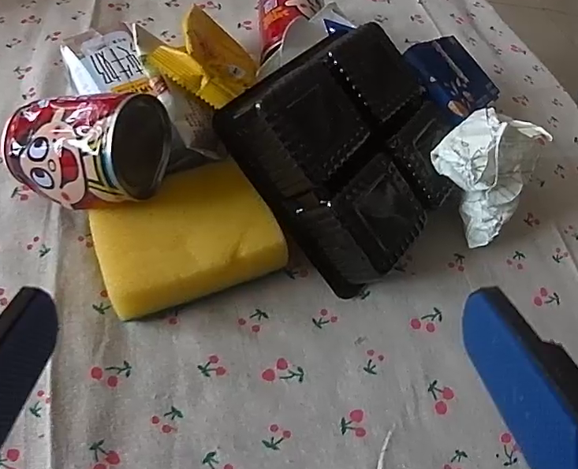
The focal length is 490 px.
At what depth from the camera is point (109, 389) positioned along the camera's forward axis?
8.05 inches

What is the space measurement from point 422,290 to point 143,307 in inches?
5.66

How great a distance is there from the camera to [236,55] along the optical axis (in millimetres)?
293

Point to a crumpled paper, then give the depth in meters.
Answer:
(487,165), 0.204 meters

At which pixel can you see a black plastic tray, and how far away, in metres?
[342,150], 0.218 metres

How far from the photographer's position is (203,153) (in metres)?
0.239

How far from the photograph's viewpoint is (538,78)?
1.259 feet

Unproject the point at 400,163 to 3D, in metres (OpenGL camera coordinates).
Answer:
(0.056, 0.035, -0.238)

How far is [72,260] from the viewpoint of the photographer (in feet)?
0.771

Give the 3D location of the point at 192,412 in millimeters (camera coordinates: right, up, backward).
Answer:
(-42, -82, -207)

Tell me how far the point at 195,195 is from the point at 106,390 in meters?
0.104

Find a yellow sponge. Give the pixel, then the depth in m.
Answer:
(184,248), 0.219 m

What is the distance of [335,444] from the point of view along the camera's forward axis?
20.6 cm

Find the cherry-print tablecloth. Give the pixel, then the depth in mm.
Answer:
(199, 448), 198 mm

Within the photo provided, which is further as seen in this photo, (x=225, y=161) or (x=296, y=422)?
(x=225, y=161)

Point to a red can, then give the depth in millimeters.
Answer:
(86,150), 198 millimeters

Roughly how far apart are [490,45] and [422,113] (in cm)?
21.5

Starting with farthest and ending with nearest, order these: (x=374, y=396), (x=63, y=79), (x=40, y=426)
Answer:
(x=63, y=79) > (x=374, y=396) > (x=40, y=426)

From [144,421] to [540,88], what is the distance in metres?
0.396

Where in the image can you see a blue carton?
[451, 75]

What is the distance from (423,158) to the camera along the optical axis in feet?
0.803

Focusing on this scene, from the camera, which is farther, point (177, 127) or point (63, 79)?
point (63, 79)

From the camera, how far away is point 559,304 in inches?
10.06
